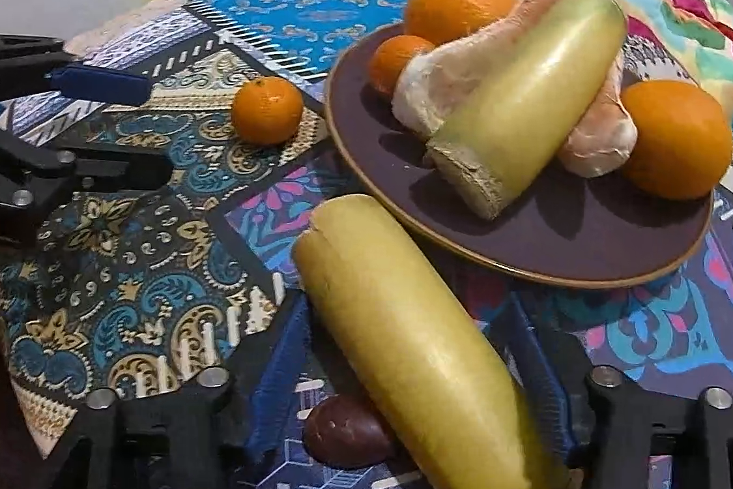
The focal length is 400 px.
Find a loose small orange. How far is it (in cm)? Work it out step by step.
Location: (268, 109)
Opposite edges: (252, 146), (281, 78)
Apparent size = √((281 − 252)² + (146 − 78)²) = 74 px
True size ≈ 3.2 cm
Depth = focal length × true size ÷ apparent size = 400 × 3.2 ÷ 74 = 17.3 cm
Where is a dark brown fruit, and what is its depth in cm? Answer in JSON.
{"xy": [348, 433], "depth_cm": 9.3}
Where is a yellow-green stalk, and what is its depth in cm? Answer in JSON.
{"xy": [530, 94], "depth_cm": 12.8}
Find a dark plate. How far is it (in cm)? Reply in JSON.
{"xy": [554, 238], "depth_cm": 14.4}
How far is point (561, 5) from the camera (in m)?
0.146
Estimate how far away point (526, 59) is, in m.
0.133
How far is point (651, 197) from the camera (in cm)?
16.0
